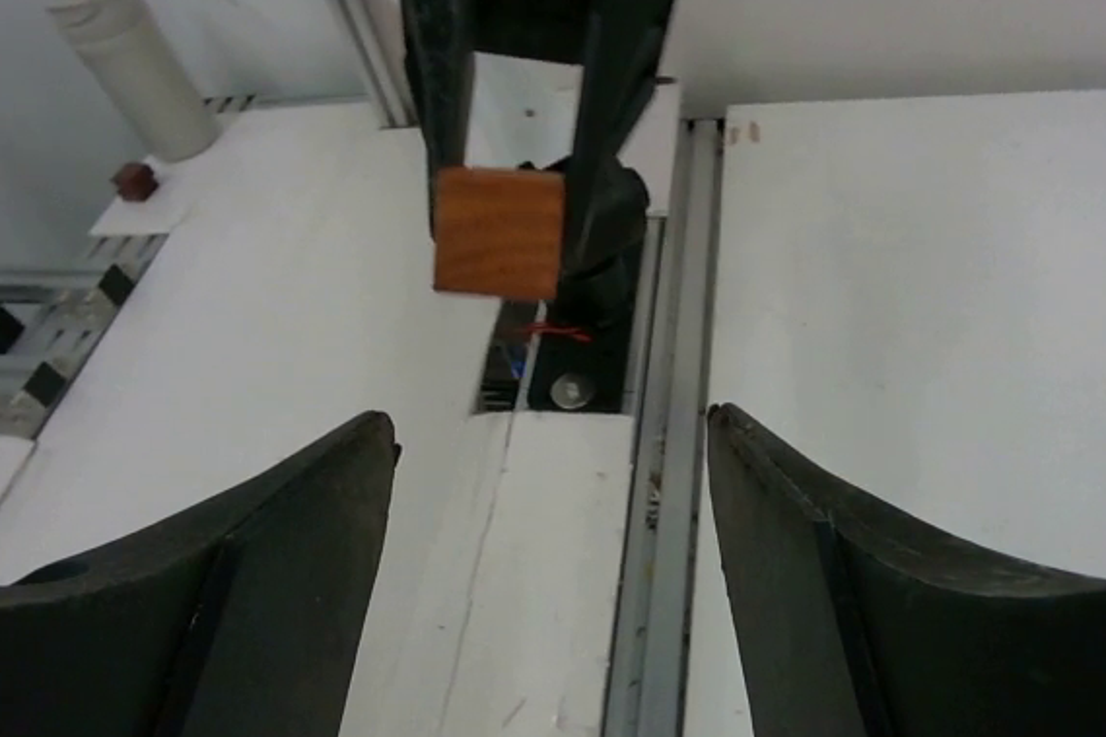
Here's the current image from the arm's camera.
| the held block at (498, 232) z distance from camera (mm) | 188 |
